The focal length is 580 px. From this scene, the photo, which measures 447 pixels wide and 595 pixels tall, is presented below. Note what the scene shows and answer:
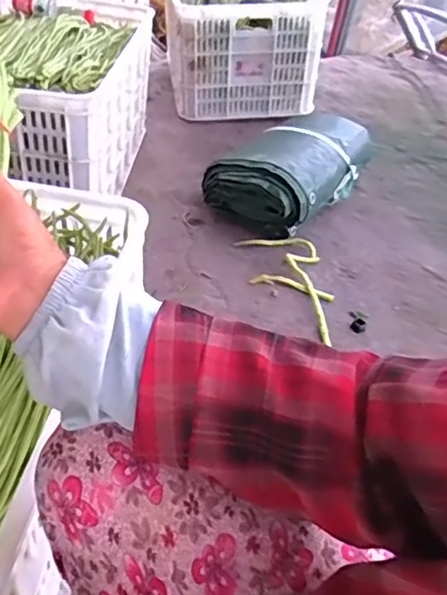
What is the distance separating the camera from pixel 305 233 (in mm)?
1300

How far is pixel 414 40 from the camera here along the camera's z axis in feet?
7.825

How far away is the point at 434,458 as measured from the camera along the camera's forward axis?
0.917 ft

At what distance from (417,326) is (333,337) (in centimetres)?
19.0

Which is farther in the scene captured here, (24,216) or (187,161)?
(187,161)

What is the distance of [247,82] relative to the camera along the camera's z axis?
62.85 inches

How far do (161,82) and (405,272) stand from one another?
1.059m

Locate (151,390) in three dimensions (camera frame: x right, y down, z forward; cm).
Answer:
(-4.2, 5.3, 32.9)

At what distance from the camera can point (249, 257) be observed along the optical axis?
3.942 feet

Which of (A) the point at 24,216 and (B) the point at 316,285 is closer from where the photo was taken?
(A) the point at 24,216

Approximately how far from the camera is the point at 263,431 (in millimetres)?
329

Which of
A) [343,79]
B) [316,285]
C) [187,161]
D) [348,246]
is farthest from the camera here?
[343,79]

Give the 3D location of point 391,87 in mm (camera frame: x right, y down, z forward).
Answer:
(570, -718, 1972)

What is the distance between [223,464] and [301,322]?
757 millimetres

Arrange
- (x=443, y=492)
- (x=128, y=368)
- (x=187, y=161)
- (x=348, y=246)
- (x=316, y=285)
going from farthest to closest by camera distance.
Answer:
(x=187, y=161)
(x=348, y=246)
(x=316, y=285)
(x=128, y=368)
(x=443, y=492)

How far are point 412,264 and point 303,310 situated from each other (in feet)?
1.102

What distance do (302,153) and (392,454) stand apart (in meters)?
1.068

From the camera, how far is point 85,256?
0.766 m

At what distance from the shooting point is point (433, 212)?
1.451m

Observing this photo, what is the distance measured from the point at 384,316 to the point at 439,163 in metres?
0.694

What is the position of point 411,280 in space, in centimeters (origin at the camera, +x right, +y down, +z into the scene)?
(39.8, -3.6, 124.1)

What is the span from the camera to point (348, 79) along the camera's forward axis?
197.3cm

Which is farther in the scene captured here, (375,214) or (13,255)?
(375,214)
